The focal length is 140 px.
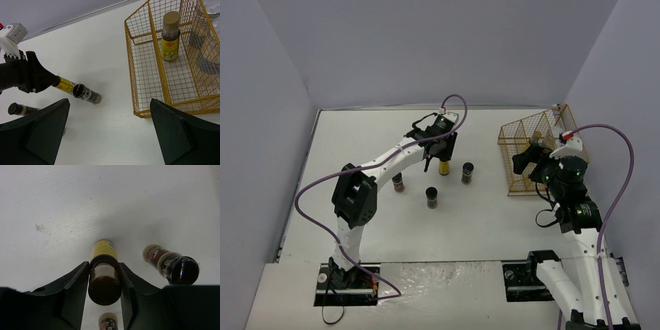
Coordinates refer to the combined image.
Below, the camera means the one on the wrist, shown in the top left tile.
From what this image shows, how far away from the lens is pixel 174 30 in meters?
0.257

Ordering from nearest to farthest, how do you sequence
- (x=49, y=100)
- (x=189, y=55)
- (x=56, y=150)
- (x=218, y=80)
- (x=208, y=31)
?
(x=56, y=150), (x=208, y=31), (x=218, y=80), (x=189, y=55), (x=49, y=100)

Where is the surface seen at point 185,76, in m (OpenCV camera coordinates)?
(0.211, -0.015, 0.368)

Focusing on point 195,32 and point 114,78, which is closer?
point 195,32

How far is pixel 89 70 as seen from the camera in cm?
50.9

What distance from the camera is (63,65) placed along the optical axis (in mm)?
573

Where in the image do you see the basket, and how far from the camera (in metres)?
(137, 114), 0.275 metres

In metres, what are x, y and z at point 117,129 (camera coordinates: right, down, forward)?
(0.024, 0.140, 0.396)

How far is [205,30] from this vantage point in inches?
8.73

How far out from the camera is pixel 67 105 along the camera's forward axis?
0.475 feet

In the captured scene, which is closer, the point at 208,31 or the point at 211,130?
the point at 211,130

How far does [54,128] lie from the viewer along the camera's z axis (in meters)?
0.113

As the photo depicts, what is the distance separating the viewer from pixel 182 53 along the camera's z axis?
1.287 ft

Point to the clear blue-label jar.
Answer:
(208, 44)

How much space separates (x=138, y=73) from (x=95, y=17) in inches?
13.62

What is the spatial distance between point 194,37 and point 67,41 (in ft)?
1.655

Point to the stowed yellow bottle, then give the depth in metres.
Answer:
(170, 35), 0.269 metres

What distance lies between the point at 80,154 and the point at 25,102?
352mm

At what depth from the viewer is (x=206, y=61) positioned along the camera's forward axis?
0.250 meters

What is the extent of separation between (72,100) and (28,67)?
21.3cm
